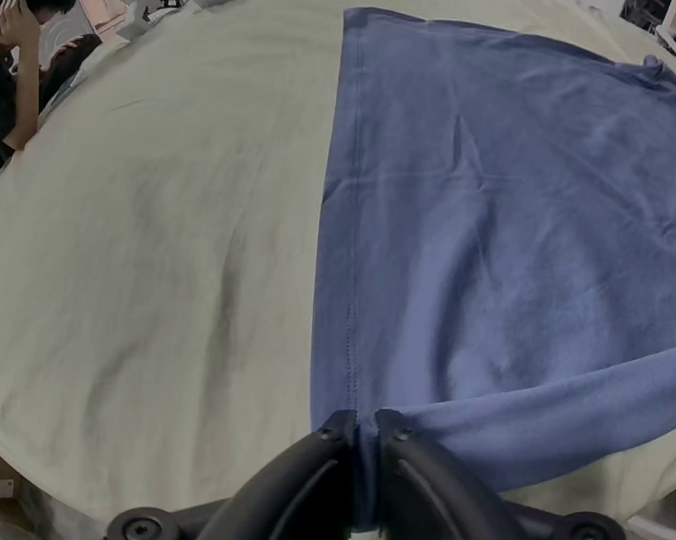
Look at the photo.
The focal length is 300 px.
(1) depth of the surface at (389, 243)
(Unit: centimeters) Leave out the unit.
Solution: 15.5
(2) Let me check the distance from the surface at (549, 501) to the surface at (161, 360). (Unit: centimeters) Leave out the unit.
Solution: 20.7
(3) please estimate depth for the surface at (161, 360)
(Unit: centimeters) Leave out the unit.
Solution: 13.8
